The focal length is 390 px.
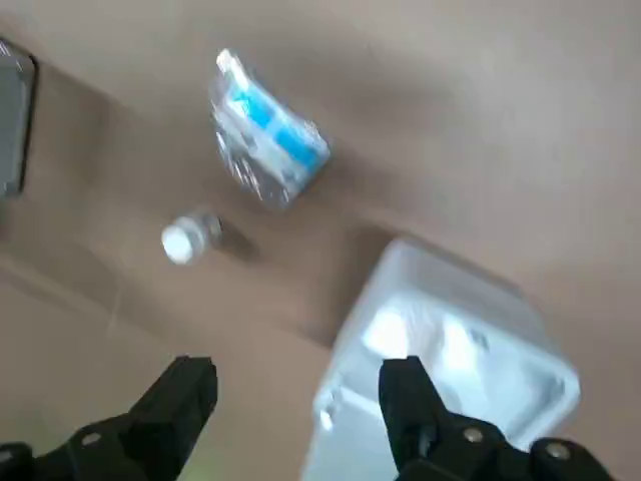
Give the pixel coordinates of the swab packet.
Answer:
[268,133]

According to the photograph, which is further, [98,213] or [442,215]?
[98,213]

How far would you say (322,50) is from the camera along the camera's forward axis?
319mm

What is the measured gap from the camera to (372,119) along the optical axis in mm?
330

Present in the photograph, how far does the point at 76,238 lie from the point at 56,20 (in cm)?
22.3

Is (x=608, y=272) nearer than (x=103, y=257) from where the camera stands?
Yes

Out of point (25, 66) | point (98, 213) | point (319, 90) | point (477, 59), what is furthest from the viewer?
point (98, 213)

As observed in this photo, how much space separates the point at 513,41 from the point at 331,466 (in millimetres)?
342

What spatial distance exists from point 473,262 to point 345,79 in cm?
19.7

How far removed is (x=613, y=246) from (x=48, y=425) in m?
0.766

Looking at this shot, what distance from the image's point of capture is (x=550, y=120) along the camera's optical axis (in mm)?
302

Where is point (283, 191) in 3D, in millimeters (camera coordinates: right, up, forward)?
(-38, 50, 370)

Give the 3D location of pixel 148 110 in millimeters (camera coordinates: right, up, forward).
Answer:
(-168, 129, 370)

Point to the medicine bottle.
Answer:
(187, 242)

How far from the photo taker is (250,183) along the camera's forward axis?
374 mm

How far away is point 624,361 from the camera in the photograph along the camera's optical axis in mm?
359

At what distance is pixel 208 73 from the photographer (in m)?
0.345

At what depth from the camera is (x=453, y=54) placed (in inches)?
11.80

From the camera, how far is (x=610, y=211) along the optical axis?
31.6 centimetres
